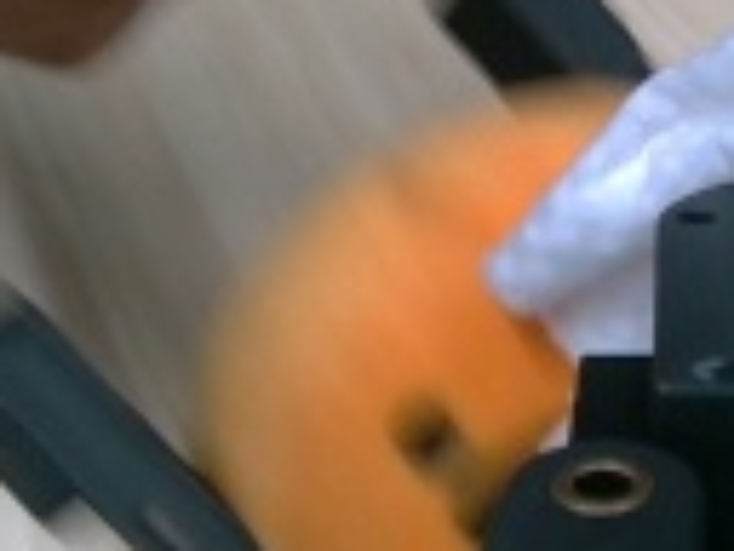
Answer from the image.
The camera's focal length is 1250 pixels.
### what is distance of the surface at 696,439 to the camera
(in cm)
7.3

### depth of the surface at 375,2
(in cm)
30.6

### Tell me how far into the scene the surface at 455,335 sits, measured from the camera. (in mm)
116

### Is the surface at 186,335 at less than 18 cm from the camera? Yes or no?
No.

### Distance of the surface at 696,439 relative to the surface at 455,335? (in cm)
4.5

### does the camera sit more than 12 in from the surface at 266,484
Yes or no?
No.

